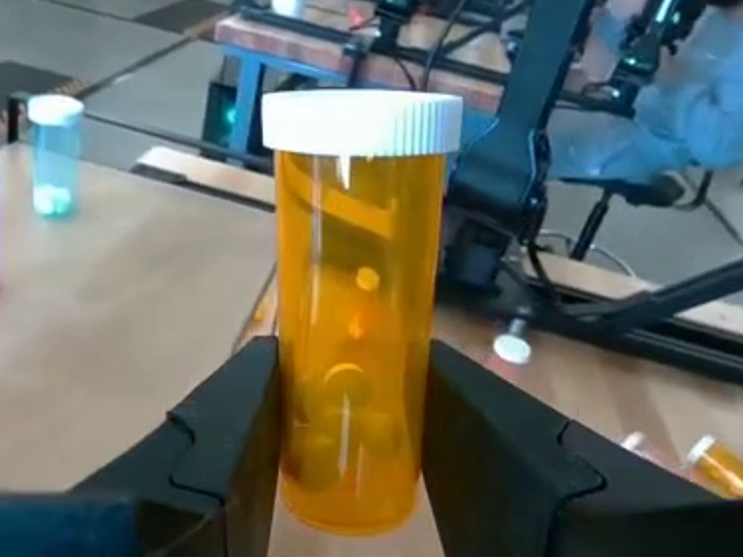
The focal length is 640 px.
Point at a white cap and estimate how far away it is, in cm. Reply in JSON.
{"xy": [330, 123], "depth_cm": 8.1}
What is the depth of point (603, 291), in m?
0.659
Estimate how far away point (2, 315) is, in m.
0.275
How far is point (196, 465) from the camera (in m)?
0.063
